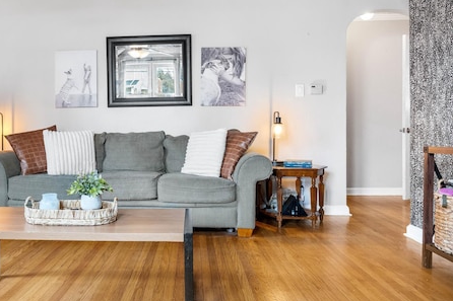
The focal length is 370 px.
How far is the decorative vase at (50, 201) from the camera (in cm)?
187.3
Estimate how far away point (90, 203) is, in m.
1.86
